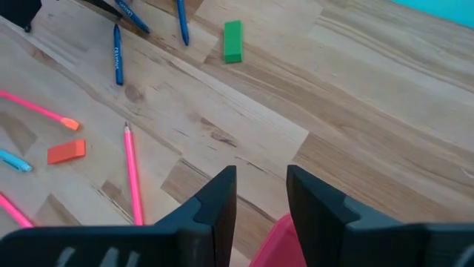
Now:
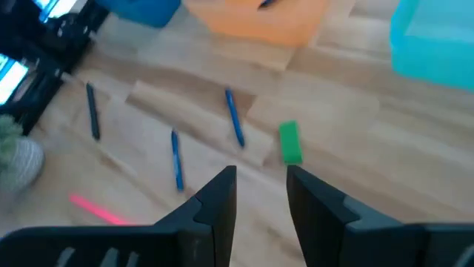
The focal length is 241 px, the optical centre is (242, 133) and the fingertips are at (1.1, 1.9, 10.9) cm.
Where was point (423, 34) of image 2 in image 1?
out of view
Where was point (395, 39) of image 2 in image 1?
out of view
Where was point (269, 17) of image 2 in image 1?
out of view
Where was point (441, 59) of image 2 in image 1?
out of view
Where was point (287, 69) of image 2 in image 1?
out of view
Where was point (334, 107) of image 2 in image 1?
[278, 11]
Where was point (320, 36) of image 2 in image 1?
out of view
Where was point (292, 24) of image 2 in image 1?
out of view
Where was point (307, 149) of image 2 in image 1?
[248, 49]
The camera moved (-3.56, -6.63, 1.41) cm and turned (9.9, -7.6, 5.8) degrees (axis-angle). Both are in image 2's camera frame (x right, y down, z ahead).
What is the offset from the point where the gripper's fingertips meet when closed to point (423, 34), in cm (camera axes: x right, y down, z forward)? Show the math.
Same point in image 1: out of view, so can't triangulate
Estimated depth: about 25.6 cm
Right of the camera: about 19.5 cm
Down from the camera: about -10.7 cm
From the fingertips = (right, down, depth) - fingertips = (19.5, -10.7, 25.6) - (1.1, 1.9, 10.9) = (18.4, -12.6, 14.7) cm
Would the fingertips close on that exact spot? no
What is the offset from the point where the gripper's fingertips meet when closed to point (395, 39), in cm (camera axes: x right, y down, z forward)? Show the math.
Same point in image 1: out of view, so can't triangulate
Estimated depth: about 20.9 cm
Right of the camera: about 13.5 cm
Down from the camera: about -8.3 cm
From the fingertips = (right, down, depth) - fingertips = (13.5, -8.3, 20.9) - (1.1, 1.9, 10.9) = (12.4, -10.2, 10.0) cm
Would the fingertips close on that exact spot? no
